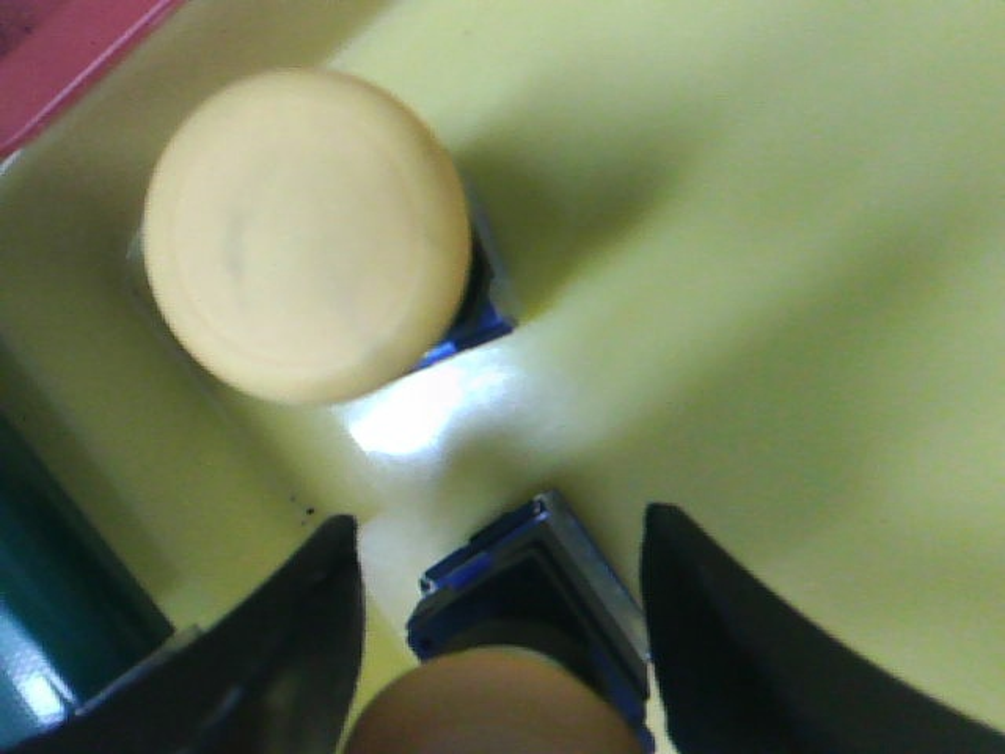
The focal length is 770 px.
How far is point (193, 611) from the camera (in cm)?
13.5
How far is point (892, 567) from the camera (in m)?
0.156
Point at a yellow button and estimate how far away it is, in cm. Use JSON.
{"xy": [308, 234], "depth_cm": 8.9}
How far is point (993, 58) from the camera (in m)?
0.149
